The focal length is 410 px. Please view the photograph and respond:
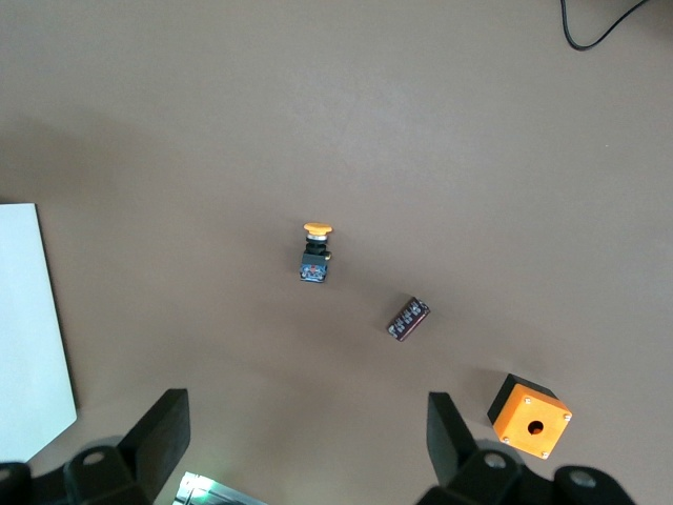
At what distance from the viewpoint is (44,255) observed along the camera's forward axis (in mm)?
615

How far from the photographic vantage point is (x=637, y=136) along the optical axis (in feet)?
1.747

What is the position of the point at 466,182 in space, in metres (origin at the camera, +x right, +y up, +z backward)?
(0.174, 0.098, -0.558)

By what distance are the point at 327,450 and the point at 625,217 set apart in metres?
0.557

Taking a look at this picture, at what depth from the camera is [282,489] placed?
0.667 meters

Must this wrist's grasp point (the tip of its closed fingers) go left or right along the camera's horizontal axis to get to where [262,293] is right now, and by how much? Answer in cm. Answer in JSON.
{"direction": "left", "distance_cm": 10.3}

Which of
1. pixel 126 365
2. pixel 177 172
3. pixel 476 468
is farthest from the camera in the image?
pixel 126 365

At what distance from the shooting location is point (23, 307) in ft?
1.857

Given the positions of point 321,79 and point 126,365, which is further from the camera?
point 126,365

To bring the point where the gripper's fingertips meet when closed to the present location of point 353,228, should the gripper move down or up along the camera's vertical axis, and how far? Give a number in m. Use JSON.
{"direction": "up", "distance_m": 0.096}

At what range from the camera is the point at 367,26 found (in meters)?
0.529

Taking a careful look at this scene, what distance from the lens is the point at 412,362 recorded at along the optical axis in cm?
61.0

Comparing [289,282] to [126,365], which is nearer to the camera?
[289,282]

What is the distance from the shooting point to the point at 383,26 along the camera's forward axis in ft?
1.732

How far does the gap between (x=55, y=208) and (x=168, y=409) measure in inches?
23.96

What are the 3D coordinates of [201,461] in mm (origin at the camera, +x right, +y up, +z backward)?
(-228, -342, -667)

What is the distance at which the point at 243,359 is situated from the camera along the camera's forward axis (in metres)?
0.628

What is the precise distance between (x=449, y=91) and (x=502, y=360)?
0.391m

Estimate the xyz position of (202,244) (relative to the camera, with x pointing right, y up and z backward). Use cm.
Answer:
(-20.1, 1.4, -59.8)

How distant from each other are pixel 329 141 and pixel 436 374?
37.5 cm

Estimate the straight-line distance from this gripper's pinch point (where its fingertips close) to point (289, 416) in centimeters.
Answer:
52.0

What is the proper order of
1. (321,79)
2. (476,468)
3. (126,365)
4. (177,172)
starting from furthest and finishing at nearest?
(126,365) > (177,172) > (321,79) > (476,468)

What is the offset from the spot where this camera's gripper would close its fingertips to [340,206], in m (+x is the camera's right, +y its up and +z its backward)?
(0.012, 0.127, -0.411)

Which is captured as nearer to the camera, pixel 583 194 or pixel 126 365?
pixel 583 194

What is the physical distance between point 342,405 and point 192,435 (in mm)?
252

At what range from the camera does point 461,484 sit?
0.318 feet

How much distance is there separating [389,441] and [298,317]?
24.6 centimetres
